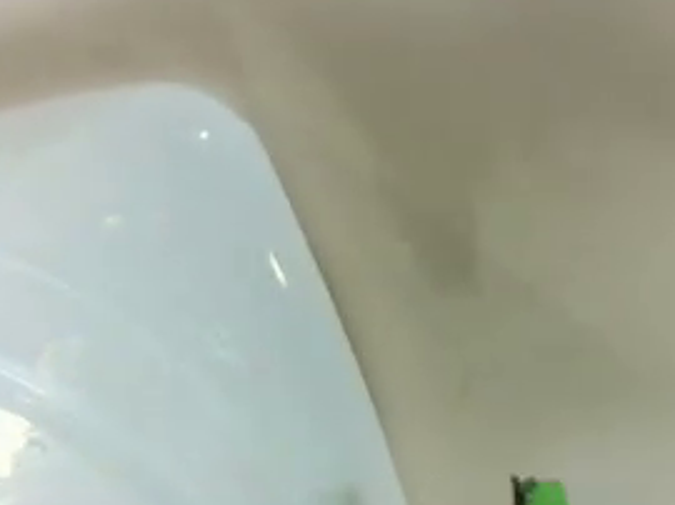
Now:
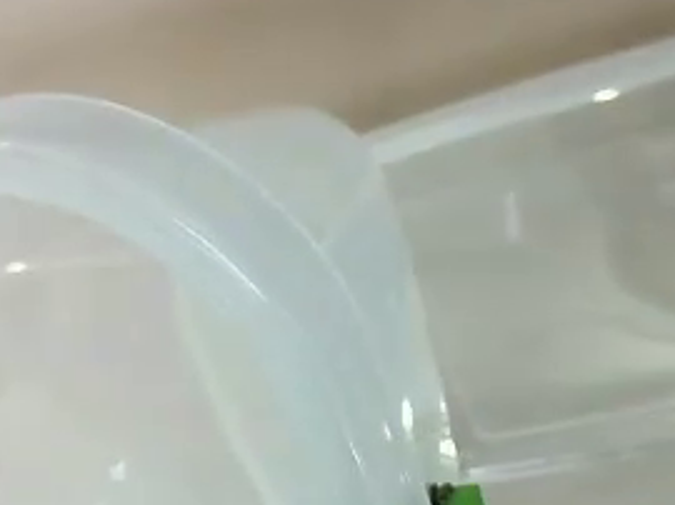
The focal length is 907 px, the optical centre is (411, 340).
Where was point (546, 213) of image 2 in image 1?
out of view
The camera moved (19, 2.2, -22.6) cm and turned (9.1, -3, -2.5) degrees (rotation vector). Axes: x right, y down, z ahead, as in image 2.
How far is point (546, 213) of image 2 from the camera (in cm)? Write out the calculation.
In image 1: out of view, so can't triangulate
Estimated depth ≈ 33.8 cm
